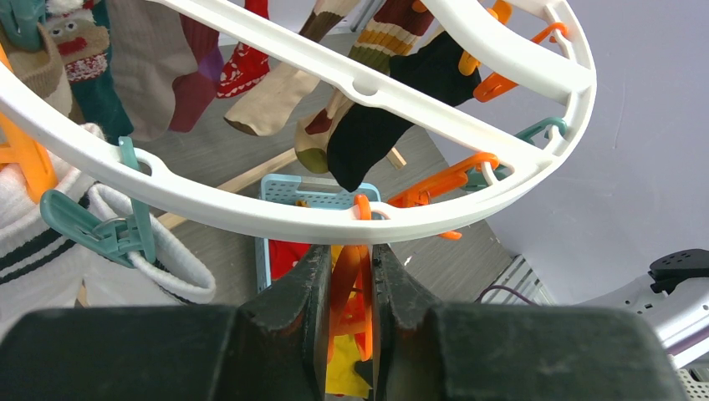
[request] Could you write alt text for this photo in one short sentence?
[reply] A robot gripper reaches beneath a hanging laundry dryer with socks and colourful clips.
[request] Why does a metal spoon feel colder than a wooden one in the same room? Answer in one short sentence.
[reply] Metal conducts heat away from your hand faster than wood does.
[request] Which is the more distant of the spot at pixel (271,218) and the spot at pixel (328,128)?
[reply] The spot at pixel (328,128).
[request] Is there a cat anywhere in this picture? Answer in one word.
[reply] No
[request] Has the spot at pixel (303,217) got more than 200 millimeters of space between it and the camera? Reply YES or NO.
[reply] NO.
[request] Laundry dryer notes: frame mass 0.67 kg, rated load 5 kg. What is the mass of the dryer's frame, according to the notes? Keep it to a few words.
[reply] 0.67 kg
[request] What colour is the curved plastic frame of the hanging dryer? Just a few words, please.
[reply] White
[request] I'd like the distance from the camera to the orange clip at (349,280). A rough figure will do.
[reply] 126 millimeters.
